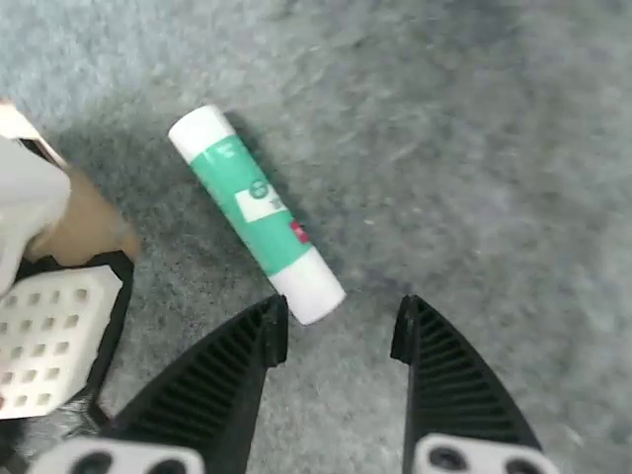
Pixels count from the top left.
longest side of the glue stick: 83 mm
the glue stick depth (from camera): 150 mm
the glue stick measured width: 19 mm
